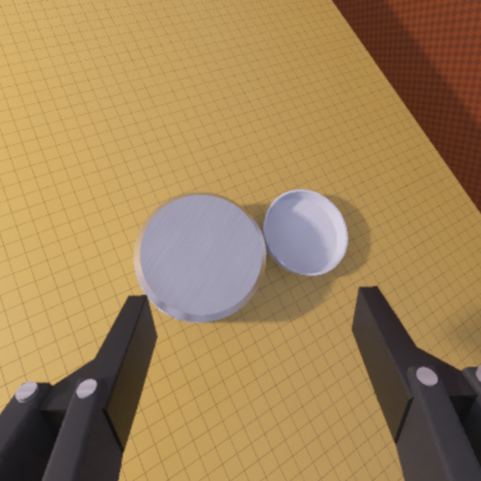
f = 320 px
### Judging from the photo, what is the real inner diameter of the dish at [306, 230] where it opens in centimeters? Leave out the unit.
6.6

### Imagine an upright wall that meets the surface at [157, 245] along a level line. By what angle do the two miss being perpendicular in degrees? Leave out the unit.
0

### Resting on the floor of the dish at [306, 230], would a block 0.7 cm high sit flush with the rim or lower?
yes

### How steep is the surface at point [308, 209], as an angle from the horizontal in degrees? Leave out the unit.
1

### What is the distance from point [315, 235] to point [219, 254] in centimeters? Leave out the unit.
9.1

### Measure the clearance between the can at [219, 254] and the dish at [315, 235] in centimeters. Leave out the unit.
0.7

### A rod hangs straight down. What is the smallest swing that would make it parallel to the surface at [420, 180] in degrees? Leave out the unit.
90

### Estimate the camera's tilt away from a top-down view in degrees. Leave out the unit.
18

